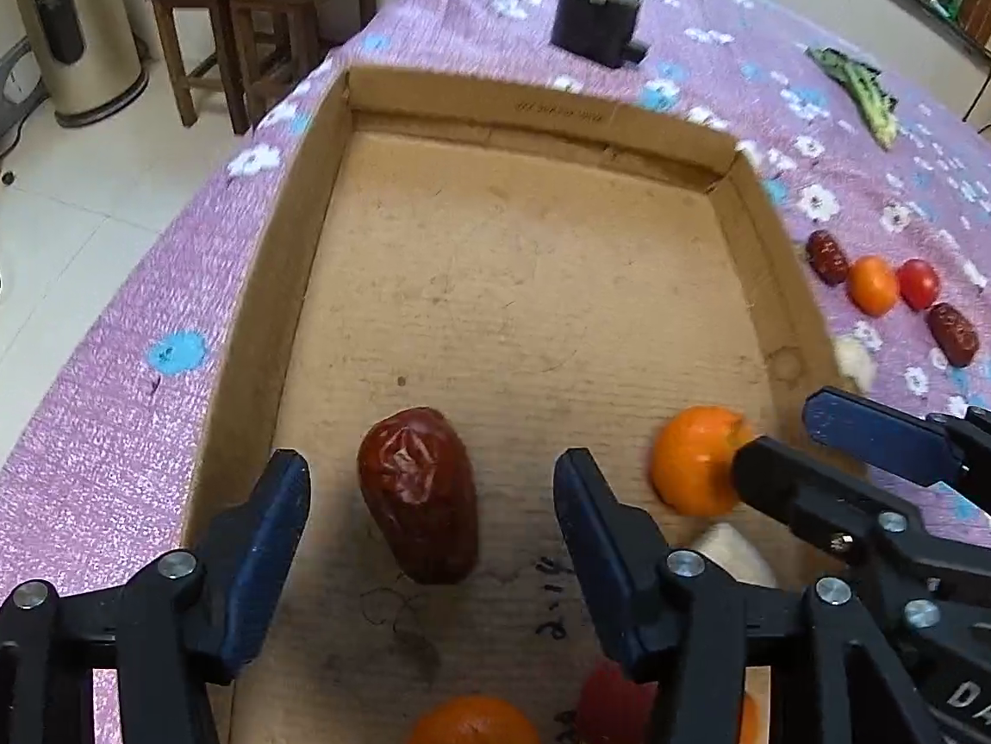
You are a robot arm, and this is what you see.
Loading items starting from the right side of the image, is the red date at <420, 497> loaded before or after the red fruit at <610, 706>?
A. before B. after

B.

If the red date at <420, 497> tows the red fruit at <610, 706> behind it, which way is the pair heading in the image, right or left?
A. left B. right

A.

